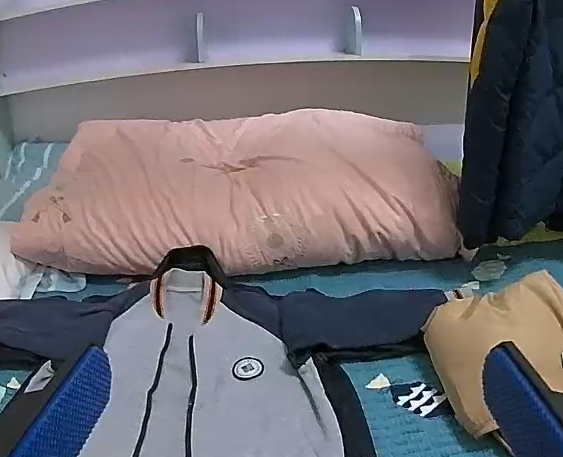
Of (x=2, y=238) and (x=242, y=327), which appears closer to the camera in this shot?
(x=242, y=327)

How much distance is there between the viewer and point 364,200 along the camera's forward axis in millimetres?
914

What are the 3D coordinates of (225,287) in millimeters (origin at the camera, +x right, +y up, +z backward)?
(-109, -114, -894)

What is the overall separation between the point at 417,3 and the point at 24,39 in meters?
1.269

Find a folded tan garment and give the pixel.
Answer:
[521, 344]

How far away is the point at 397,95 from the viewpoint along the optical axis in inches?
55.90

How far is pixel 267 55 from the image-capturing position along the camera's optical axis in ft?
4.422

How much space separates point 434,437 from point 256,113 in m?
1.107

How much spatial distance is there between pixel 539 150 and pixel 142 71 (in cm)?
106.6

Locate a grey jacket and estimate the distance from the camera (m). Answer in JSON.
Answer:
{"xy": [218, 405], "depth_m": 0.645}

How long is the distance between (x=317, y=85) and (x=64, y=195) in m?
0.825

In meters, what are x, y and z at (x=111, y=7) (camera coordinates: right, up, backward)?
(-0.526, 0.675, -1.249)

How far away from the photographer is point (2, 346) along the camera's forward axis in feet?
2.275

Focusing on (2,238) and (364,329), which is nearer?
(364,329)

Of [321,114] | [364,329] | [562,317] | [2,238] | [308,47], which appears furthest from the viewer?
[308,47]

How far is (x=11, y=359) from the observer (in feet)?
2.262

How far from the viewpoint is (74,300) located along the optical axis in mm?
900

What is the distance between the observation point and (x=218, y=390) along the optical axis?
67.4 cm

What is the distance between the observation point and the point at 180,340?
0.772 meters
